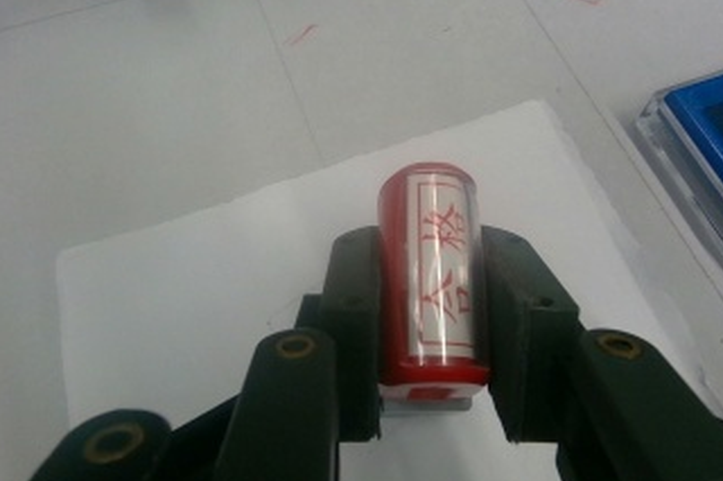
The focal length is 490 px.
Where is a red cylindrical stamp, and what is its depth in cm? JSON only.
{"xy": [432, 303], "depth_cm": 8.6}
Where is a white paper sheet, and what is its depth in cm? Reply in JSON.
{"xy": [175, 292], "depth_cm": 13.6}
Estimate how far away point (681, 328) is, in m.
0.135
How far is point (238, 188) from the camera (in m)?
0.151
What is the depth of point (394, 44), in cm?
17.2
